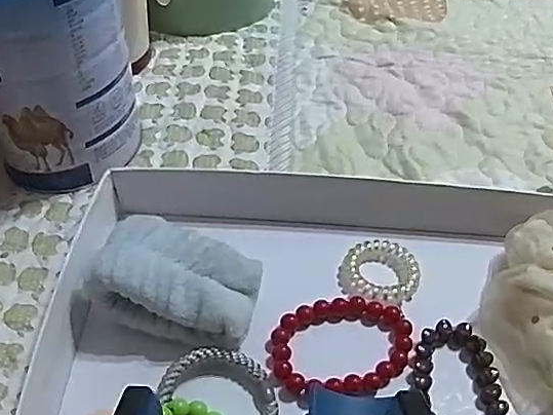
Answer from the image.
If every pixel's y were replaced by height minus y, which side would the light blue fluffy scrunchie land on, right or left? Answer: Left.
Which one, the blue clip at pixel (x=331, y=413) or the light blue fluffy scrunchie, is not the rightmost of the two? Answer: The light blue fluffy scrunchie.
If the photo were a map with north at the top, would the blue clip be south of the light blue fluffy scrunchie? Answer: Yes.
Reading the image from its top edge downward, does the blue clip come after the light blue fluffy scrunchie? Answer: Yes.
